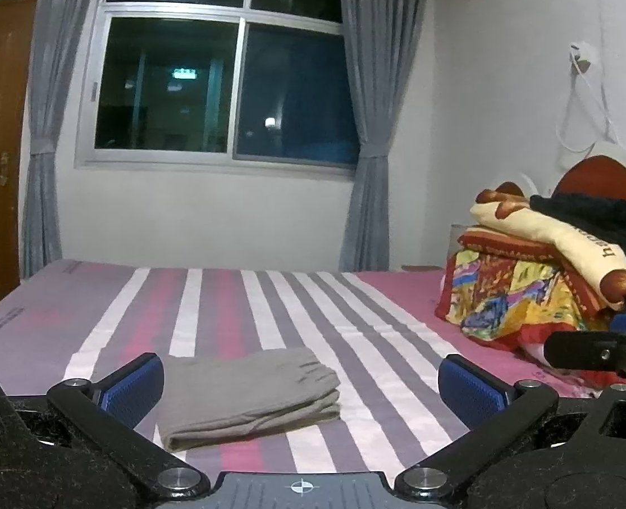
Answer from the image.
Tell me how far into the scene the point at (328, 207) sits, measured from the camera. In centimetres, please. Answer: 243.5
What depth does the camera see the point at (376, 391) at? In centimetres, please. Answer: 75.9
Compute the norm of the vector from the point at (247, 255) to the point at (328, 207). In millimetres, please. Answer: 548
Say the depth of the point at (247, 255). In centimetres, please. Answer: 233.6
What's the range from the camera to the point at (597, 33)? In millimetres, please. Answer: 1175
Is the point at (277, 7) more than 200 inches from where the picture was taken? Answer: no
